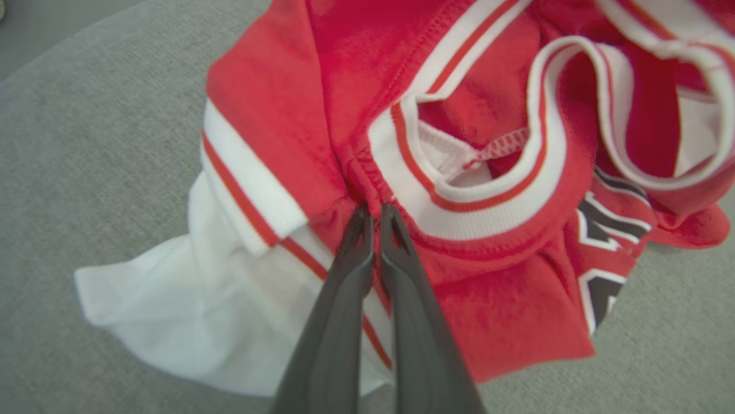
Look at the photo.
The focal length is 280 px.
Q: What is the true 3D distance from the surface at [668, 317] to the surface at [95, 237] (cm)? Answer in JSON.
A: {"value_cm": 22.8}
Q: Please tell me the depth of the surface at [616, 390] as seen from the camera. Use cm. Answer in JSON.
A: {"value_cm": 9.9}
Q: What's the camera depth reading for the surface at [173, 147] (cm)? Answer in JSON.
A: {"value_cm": 10.9}
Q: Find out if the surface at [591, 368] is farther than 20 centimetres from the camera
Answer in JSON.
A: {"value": false}
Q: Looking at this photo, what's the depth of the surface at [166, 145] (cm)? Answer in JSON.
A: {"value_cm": 10.9}
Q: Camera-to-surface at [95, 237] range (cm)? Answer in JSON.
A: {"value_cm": 9.5}
